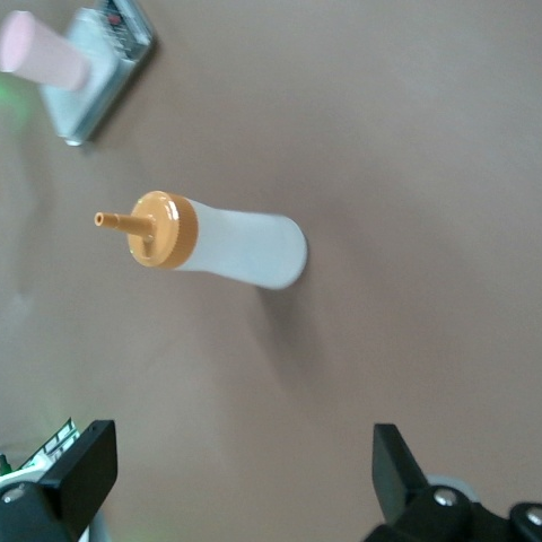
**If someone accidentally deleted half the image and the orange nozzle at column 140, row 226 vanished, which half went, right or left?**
left

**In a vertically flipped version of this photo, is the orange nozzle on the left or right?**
left

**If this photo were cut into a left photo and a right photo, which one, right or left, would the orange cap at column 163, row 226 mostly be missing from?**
right

